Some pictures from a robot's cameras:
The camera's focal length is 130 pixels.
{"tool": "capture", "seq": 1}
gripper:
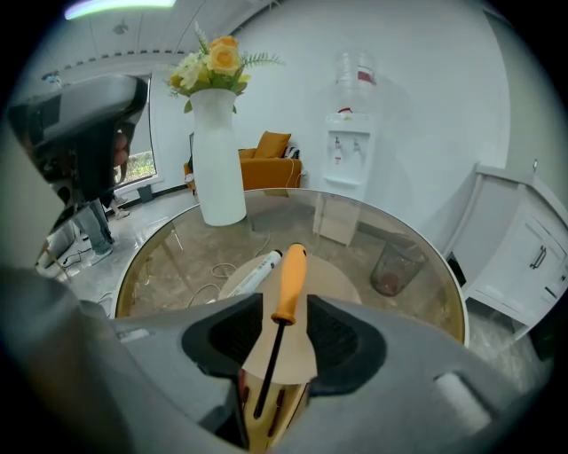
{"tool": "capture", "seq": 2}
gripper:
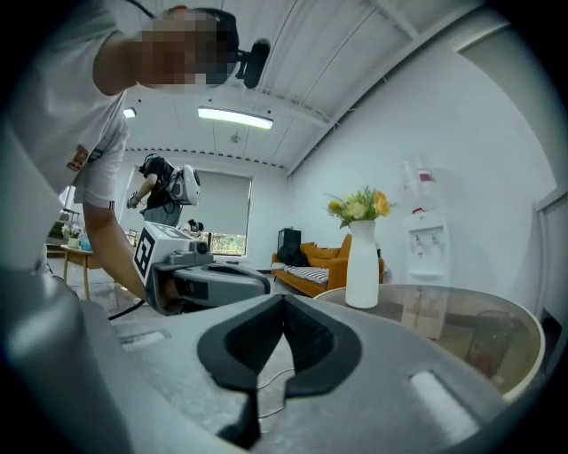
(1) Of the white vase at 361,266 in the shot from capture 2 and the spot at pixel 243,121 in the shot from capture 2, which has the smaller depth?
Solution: The white vase at 361,266 in the shot from capture 2 is in front.
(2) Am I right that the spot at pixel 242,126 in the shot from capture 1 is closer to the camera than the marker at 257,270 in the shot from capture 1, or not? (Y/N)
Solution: N.
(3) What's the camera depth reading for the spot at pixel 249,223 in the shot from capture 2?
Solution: 329.3 centimetres.
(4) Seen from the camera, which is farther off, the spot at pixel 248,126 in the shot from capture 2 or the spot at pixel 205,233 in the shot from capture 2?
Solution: The spot at pixel 205,233 in the shot from capture 2 is more distant.
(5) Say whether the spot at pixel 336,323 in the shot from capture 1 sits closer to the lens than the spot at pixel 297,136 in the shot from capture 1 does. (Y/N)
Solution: Y.
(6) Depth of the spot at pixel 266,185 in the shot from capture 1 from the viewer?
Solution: Depth: 102.3 centimetres.
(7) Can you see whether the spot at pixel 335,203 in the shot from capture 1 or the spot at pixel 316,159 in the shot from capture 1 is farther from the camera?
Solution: My answer is the spot at pixel 316,159 in the shot from capture 1.
